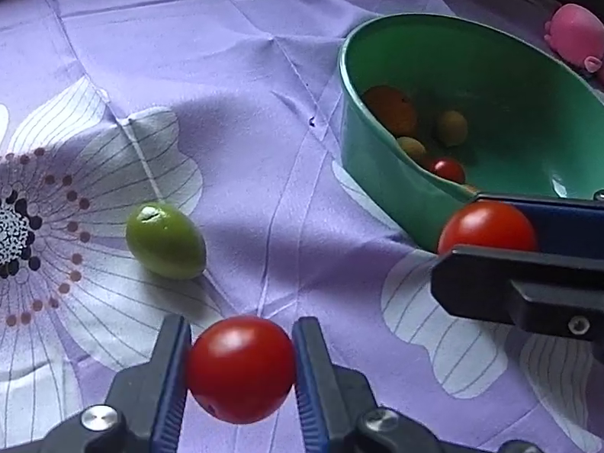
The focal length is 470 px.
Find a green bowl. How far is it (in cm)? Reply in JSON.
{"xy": [543, 136], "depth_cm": 29.8}
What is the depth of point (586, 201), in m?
0.11
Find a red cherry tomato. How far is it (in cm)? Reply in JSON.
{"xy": [242, 363], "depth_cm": 10.2}
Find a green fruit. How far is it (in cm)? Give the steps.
Position in the image: (166, 242)
Edges: (134, 210), (199, 275)
Size in the image = sqrt((199 - 134)**2 + (275 - 210)**2) = 92 px
True size ~ 4.4 cm
Distance = focal length * true size / size in the image = 470 * 4.4 / 92 = 22.5 cm
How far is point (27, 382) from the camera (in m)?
0.19
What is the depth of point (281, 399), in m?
0.10
